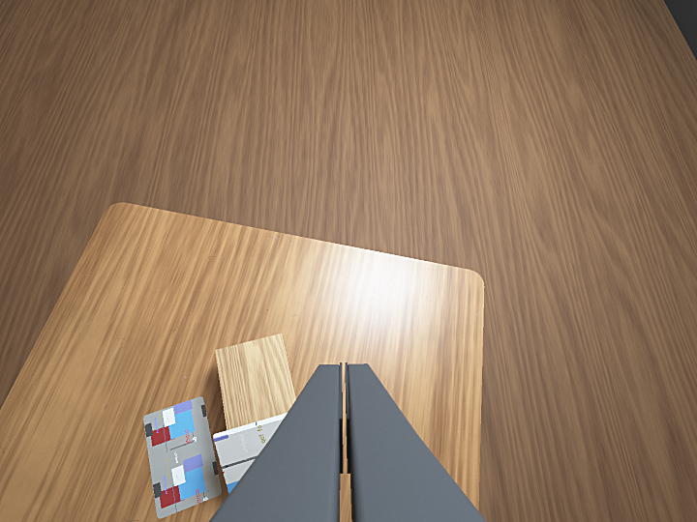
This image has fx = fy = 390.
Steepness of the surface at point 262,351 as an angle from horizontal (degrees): 0
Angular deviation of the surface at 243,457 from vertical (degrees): 55
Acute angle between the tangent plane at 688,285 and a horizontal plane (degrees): 0
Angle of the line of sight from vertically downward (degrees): 25
